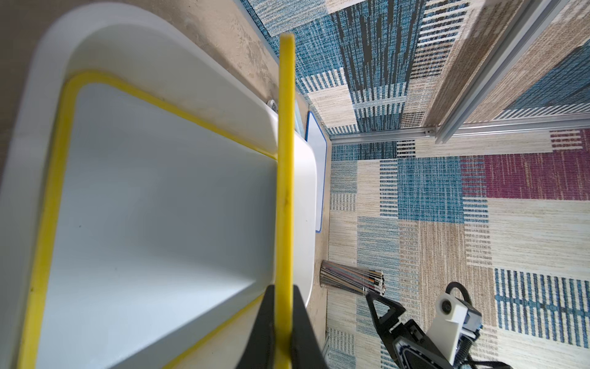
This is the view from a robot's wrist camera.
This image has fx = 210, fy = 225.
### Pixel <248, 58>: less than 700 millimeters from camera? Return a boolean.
True

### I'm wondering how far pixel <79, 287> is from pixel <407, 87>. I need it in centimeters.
roughly 66.9 centimeters

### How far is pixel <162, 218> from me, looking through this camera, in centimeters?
It's 17.3 centimeters away.

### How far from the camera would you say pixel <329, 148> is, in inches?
About 32.1 inches.

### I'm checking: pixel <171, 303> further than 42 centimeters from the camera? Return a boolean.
False

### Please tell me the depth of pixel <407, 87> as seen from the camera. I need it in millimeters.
Maybe 537 millimeters.

